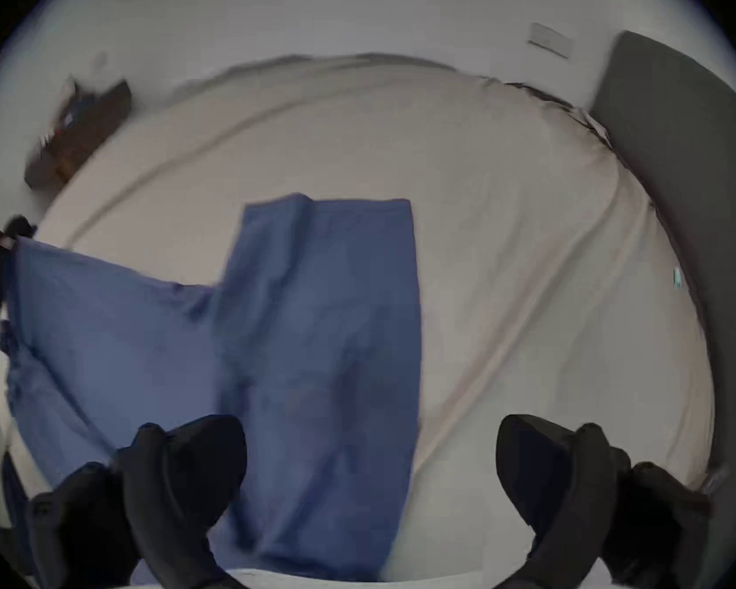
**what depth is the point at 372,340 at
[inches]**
Close to 6.5in.

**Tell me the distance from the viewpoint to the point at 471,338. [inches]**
Roughly 6.6in from the viewpoint.

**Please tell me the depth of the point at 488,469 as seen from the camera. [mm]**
The camera is 129mm from the point at 488,469.

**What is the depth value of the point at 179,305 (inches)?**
The camera is 6.8in from the point at 179,305.

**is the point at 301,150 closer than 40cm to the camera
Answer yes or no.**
yes

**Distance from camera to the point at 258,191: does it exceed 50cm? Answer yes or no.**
no

